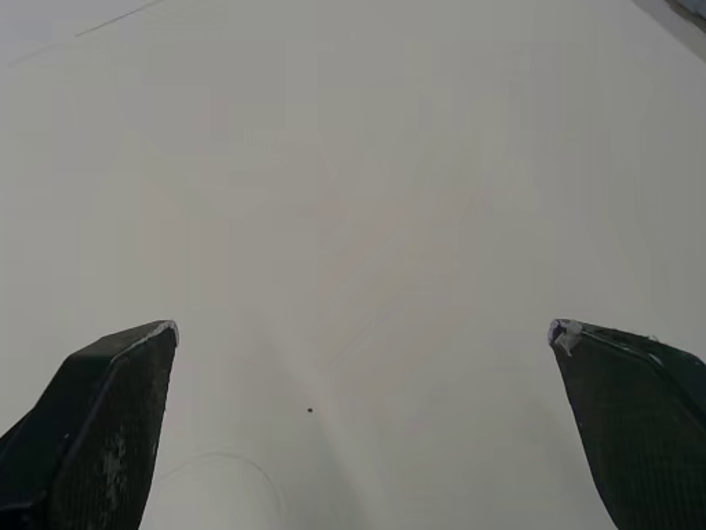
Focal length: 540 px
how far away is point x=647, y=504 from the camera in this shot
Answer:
It's roughly 0.074 metres from the lens.
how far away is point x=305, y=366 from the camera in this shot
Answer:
It's roughly 0.186 metres from the lens.
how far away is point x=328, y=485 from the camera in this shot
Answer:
It's roughly 0.168 metres from the lens.
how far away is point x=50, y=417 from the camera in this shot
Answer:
It's roughly 0.060 metres from the lens.
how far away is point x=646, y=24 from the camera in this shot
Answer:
It's roughly 0.276 metres from the lens.
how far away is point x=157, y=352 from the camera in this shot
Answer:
It's roughly 0.088 metres from the lens.
